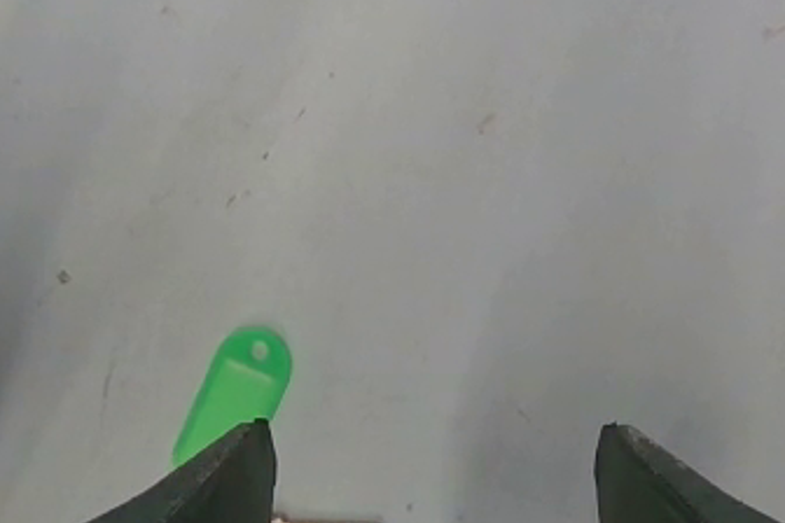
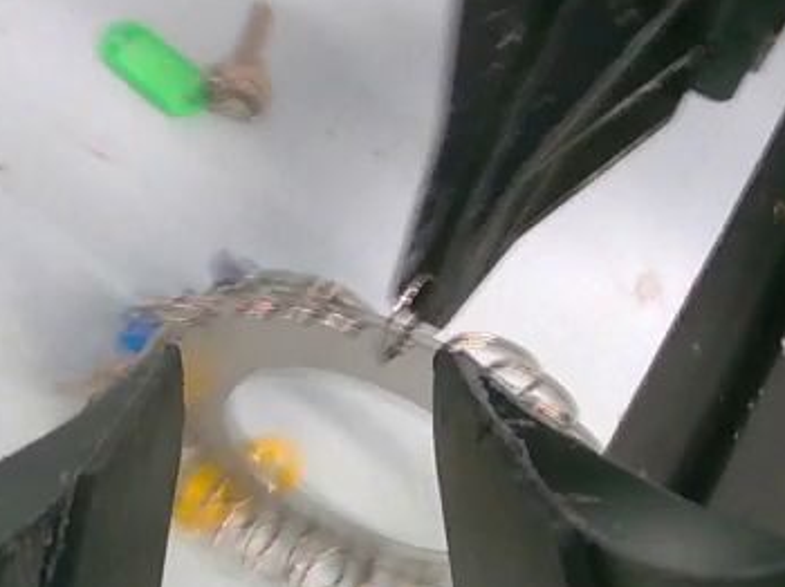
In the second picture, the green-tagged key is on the left.
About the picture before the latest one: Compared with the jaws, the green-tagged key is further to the left in the image.
